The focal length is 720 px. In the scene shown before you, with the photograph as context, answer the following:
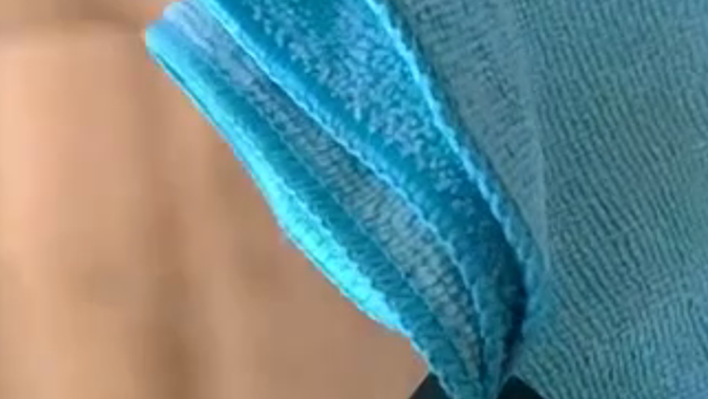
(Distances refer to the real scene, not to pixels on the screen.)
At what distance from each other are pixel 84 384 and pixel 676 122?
13.5 centimetres

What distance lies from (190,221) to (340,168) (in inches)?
2.13

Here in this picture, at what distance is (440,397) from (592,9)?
3.61 inches

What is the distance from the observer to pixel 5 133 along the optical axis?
16.3 centimetres

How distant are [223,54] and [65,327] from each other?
74 mm

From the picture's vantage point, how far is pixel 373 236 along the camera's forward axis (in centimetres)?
10.7

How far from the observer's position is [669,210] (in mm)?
138

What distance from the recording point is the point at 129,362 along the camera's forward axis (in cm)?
15.3

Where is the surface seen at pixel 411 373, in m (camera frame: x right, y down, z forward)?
(0.012, 0.036, 0.144)

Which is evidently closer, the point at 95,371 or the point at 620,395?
the point at 620,395

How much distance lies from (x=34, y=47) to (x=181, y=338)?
70mm

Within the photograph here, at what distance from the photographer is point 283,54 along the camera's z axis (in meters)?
0.11

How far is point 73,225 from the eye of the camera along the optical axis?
15.8 cm

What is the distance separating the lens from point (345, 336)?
0.483 feet

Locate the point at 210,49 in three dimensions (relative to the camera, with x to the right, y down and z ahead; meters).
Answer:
(-0.023, -0.024, 0.121)

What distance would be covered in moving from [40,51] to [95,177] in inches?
1.17

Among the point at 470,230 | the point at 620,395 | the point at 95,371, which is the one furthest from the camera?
the point at 95,371

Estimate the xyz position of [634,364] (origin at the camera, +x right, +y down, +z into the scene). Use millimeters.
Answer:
(55, 32, 133)

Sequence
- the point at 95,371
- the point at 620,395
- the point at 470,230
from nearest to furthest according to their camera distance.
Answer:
the point at 470,230
the point at 620,395
the point at 95,371

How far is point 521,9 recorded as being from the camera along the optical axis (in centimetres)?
14.5

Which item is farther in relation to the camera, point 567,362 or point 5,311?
point 5,311

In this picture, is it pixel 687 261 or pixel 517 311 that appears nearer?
pixel 517 311

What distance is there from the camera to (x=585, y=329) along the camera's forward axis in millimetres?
135
